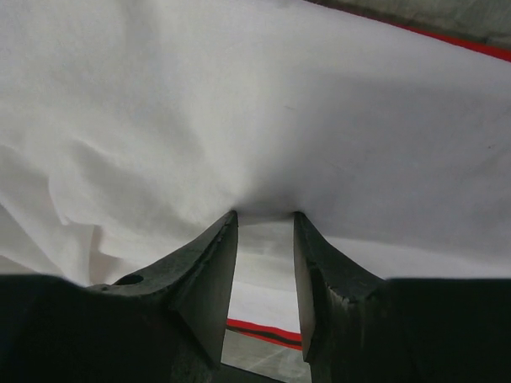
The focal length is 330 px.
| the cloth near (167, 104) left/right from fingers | left: 4 centimeters |
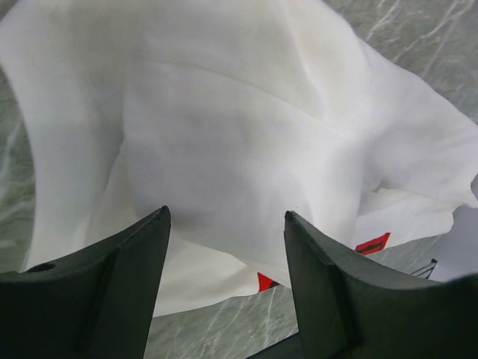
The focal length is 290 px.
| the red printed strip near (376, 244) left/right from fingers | right: 19 centimeters |
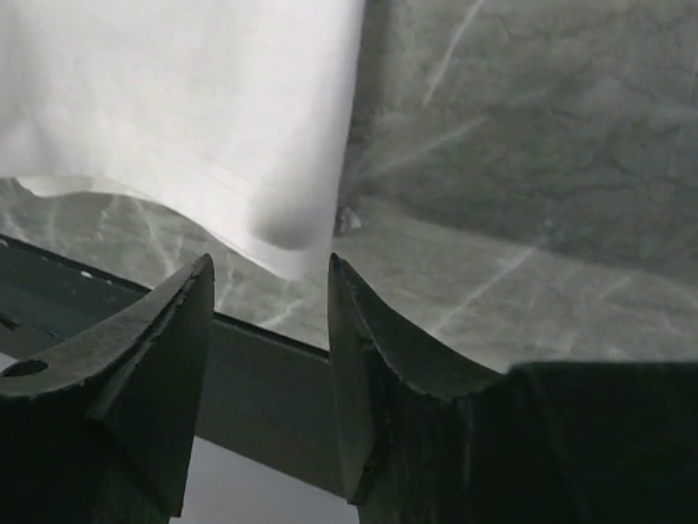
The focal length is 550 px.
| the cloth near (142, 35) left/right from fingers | left: 4 centimeters |
